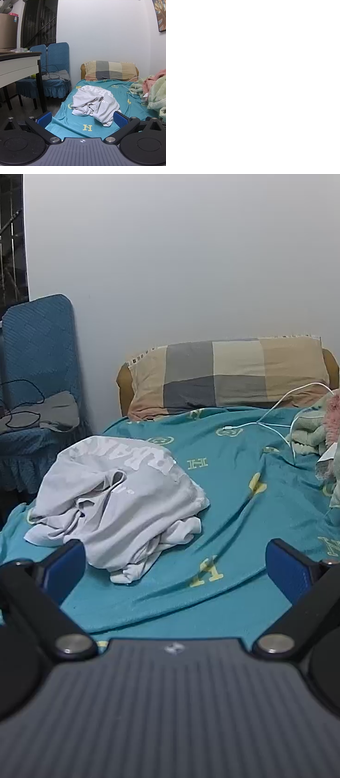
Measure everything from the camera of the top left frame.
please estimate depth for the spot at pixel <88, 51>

About 4.6ft.

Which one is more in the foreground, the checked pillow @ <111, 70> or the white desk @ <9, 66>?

The white desk, by the look of it.

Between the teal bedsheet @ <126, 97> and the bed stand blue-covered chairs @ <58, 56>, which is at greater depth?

the bed stand blue-covered chairs

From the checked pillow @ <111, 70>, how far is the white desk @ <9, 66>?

Roughly 3.5ft in a straight line.

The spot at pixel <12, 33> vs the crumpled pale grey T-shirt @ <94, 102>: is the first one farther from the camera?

yes

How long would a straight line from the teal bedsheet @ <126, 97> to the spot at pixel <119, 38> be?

3.2ft

